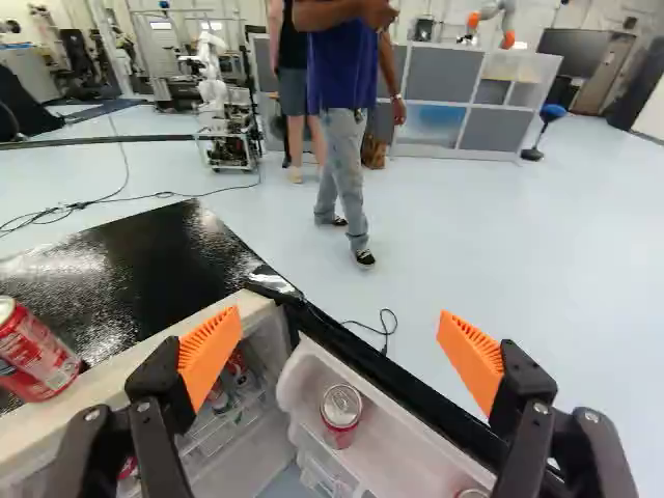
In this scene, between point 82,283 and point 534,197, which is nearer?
point 82,283

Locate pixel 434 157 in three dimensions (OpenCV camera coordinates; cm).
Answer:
(129.2, -144.6, 347.7)

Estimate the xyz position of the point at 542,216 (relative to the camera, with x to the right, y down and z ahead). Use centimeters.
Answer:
(185.5, -40.9, 228.5)

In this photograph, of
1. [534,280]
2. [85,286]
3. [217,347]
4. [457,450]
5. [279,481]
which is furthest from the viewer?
[534,280]

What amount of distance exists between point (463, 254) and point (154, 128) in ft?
16.134

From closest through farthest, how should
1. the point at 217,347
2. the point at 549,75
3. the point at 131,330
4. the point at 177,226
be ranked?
the point at 217,347 → the point at 131,330 → the point at 177,226 → the point at 549,75

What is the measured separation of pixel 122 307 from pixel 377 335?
43.17 inches

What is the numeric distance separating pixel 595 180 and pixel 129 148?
6.027 metres

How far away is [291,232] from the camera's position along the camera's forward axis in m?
1.935

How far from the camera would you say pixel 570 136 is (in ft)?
15.840

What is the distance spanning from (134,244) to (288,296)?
317 millimetres

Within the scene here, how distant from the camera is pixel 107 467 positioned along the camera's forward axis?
9.5cm

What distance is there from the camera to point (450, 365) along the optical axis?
115.6 cm

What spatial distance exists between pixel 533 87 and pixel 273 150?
337.8cm

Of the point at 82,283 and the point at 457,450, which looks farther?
the point at 82,283

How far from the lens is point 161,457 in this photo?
84 mm

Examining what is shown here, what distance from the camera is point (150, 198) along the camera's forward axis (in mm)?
2215

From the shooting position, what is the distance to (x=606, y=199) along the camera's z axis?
8.735ft

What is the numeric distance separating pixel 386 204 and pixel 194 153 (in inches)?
102.89

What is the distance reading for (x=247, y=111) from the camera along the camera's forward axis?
2.796 meters

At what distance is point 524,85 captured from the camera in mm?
2961

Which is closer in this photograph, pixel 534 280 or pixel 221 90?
pixel 534 280

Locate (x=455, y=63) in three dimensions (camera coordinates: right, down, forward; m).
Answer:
(1.308, -2.259, 2.812)
